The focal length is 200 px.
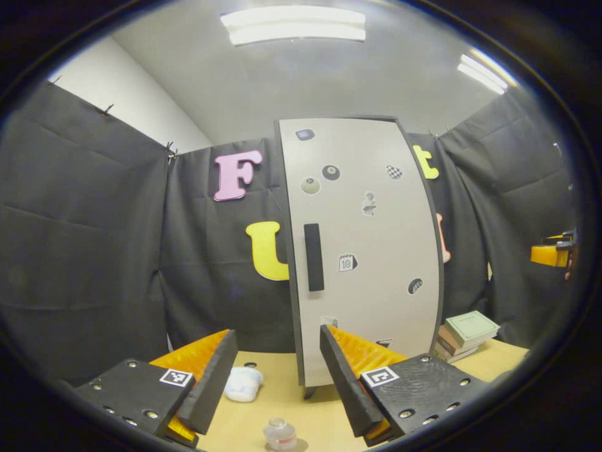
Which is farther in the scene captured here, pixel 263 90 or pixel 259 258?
pixel 263 90

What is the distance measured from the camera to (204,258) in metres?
0.92

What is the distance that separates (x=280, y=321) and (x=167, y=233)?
0.80 meters

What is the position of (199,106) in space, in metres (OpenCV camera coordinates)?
(-1.233, -1.751, 1.883)

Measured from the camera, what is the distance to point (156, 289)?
79.5 centimetres

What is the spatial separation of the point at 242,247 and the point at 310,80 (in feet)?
6.99

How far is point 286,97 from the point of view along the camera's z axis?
1.96m

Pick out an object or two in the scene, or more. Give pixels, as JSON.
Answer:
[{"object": "thin round coaster", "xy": [299, 447]}, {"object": "wooden tabletop", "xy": [279, 402]}]

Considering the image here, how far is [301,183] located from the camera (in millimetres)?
478

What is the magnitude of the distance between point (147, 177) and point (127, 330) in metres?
0.95

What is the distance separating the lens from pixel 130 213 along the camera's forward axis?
0.73 metres

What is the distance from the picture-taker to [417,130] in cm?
221.4

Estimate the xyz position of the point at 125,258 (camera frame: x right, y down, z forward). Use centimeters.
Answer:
(-80.1, 17.4, 65.3)

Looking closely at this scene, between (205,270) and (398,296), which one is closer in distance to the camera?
(398,296)

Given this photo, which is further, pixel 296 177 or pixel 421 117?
pixel 421 117

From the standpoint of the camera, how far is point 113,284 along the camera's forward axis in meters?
0.54

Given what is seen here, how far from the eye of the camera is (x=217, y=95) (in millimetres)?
1762

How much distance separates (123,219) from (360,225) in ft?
3.31
